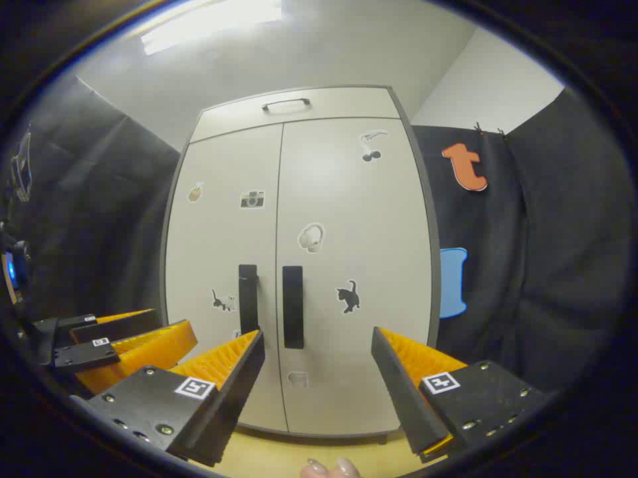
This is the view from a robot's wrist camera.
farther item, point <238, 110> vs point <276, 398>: Point <238, 110>.
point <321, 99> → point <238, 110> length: 0.215 m.
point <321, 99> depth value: 0.405 m.
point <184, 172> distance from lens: 0.401 m.
